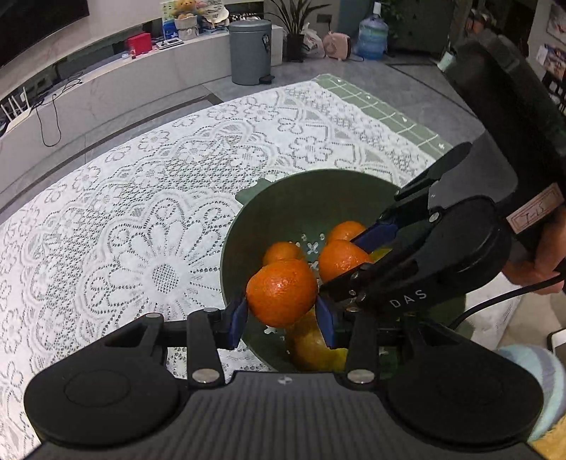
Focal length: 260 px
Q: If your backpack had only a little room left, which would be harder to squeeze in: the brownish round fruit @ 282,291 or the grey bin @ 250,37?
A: the grey bin
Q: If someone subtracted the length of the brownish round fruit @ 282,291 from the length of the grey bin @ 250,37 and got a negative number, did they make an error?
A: yes
